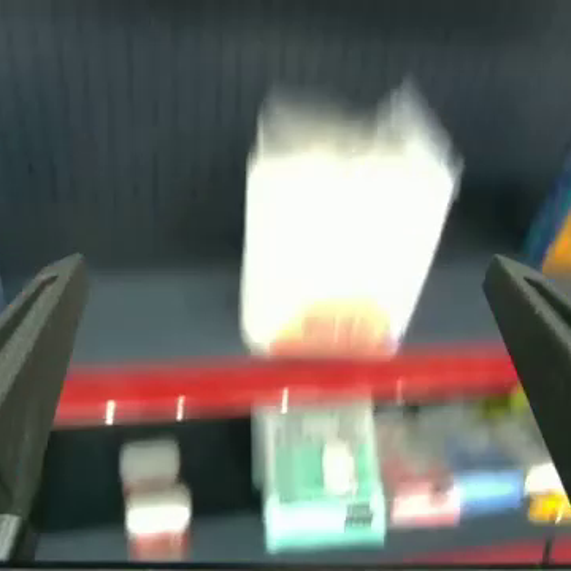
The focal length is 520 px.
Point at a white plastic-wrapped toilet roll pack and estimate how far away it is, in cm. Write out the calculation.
Pixel: (351, 173)
Opposite edges: (246, 216), (441, 225)
Apparent size = √((441 − 246)² + (225 − 216)²) = 195 px
Real size ≈ 14.9 cm
Depth = focal length × real size / apparent size = 520 × 14.9 / 195 = 39.7 cm
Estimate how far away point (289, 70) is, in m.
0.606
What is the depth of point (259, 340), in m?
0.458
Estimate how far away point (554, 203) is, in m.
0.600
